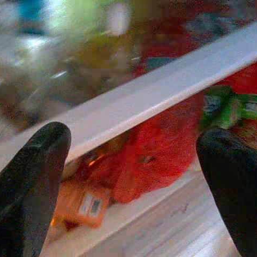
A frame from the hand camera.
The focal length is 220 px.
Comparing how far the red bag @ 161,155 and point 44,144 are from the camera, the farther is the red bag @ 161,155.
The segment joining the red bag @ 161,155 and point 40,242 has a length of 8.4 inches.
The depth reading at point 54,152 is 3.1 inches.
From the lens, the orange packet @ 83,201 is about 10.8 inches away.
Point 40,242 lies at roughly 2.8 inches from the camera.
